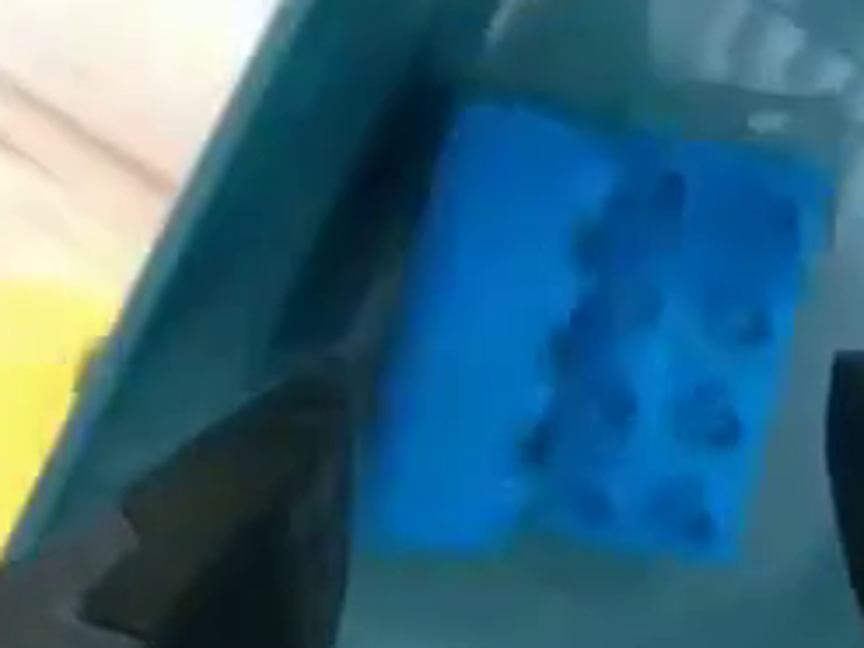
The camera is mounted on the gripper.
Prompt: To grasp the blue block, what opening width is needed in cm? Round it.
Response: 6 cm

